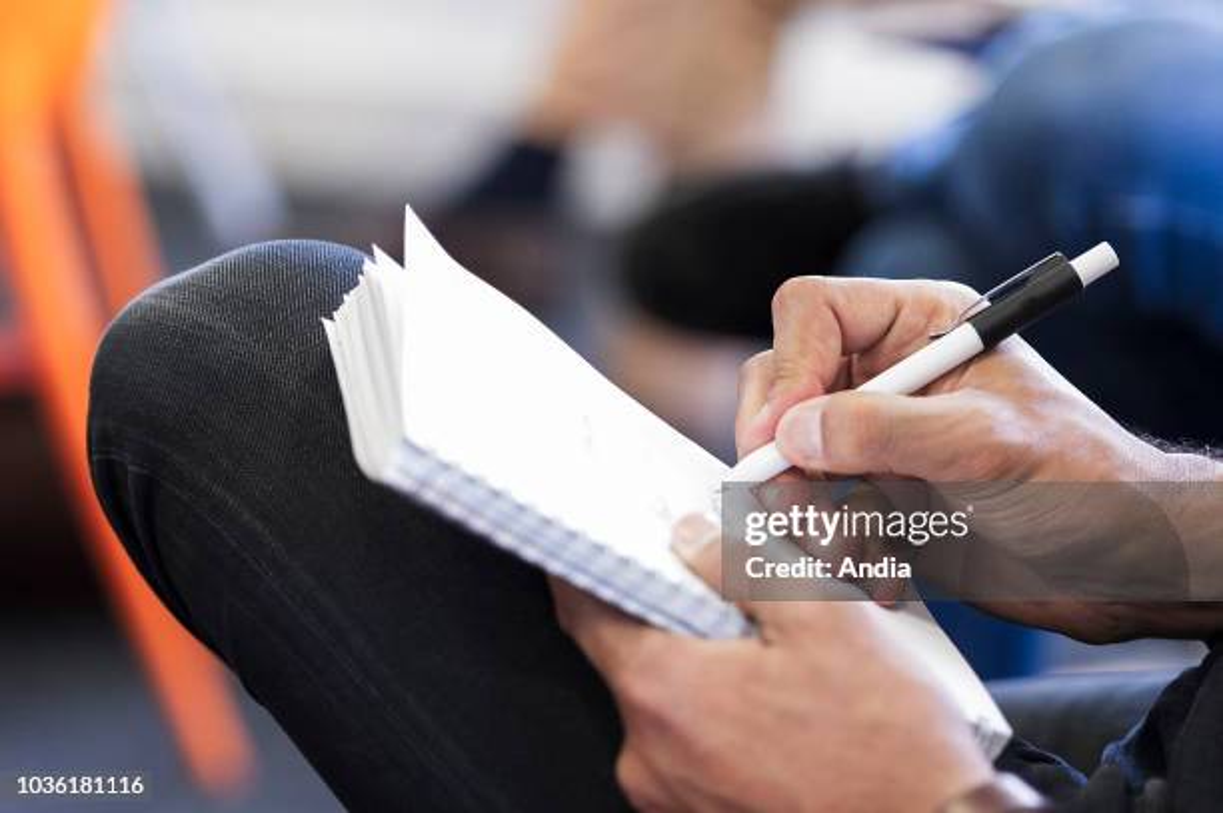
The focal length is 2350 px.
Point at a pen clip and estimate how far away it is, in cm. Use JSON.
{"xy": [996, 294], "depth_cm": 72.6}
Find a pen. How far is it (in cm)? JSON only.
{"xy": [966, 336], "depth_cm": 70.9}
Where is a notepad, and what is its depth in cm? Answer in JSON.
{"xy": [546, 454], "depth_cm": 65.2}
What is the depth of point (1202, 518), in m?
0.71
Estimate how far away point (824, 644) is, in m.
0.64
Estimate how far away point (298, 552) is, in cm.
68.9
